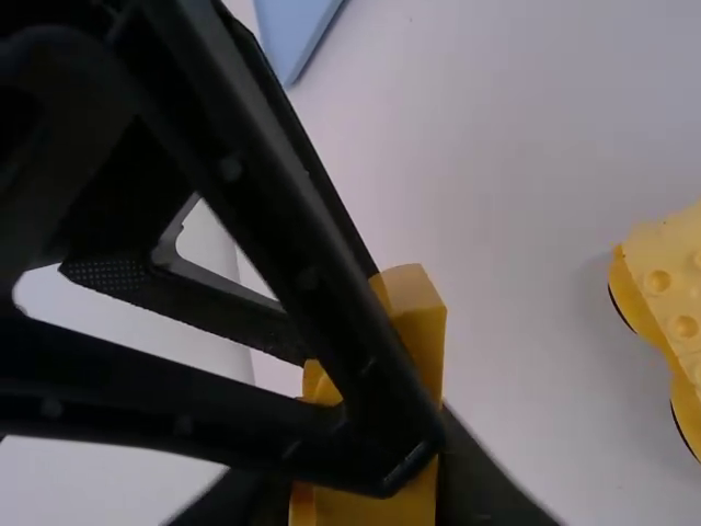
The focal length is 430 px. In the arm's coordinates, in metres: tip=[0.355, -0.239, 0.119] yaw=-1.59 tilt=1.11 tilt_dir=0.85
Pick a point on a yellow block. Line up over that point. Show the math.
Yellow block: pixel (408, 295)
Going straight down, the gripper lands at: (656, 380)
Offset right in the image ≈ 0.027 m (measured in the arm's xy plane; from this camera angle, the point appears left of the landing spot)
Offset up in the image ≈ 0.026 m
Image right, in the arm's axes = (cos(yaw), sin(yaw)) = (cos(-1.59), sin(-1.59)) = (-0.019, -1.000)
Image up, in the arm's axes = (-sin(yaw), cos(yaw)) = (1.000, -0.019)
Move = offset right · image right + offset up · image up = 0.027 · (-0.019, -1.000) + 0.026 · (1.000, -0.019) = (0.025, -0.027) m
Target = tip + move = (0.355, -0.239) + (0.025, -0.027) = (0.380, -0.266) m
Length of the move = √(0.025² + (-0.027)²) = 0.037 m
Lined up before moving (within 0.02 m)? 0.037 ≥ 0.02, so no
